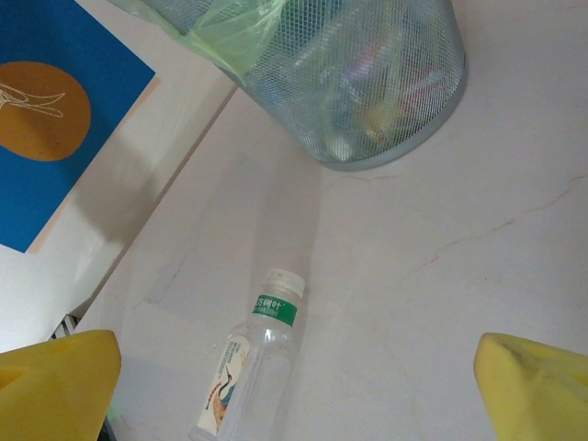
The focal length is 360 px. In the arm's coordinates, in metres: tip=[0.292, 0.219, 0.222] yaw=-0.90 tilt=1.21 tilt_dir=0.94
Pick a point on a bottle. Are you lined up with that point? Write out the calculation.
Bottle: at (252, 374)
Where the gripper would land if lowered straight down: (484, 438)
Error right in the image ≈ -0.156 m
Error up in the image ≈ 0.051 m
Image right, in the arm's axes = (cos(yaw), sin(yaw)) = (cos(-0.90), sin(-0.90)) = (0.622, -0.783)
Image up, in the arm's axes = (-sin(yaw), cos(yaw)) = (0.783, 0.622)
Move = error right × image right + error up × image up = -0.156 × (0.622, -0.783) + 0.051 × (0.783, 0.622) = (-0.057, 0.154) m
New position = tip + move = (0.292, 0.219) + (-0.057, 0.154) = (0.235, 0.373) m
Length of the move = √((-0.057)² + 0.154²) = 0.164 m
Lined up (within 0.02 m)? 0.164 ≥ 0.02, so no
